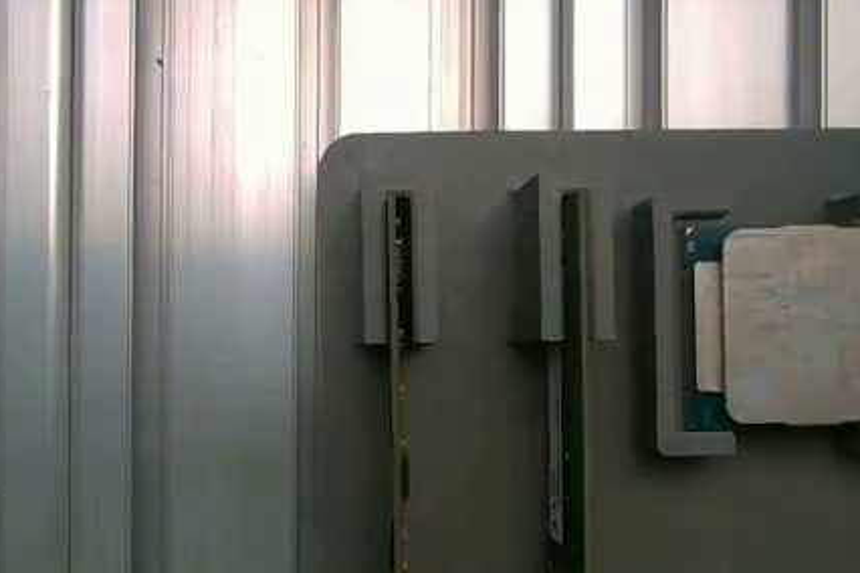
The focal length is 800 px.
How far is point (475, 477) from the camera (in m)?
0.183
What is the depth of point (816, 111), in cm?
19.4
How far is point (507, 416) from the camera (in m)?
0.183
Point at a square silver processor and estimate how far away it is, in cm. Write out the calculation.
Location: (818, 339)
Edges: (816, 226), (816, 424)
Span in the image = 424 − 226 = 198 px
Actual span ≈ 4.3 cm
Distance from the camera = focal length × actual span ÷ span in the image = 800 × 4.3 ÷ 198 = 17.4 cm
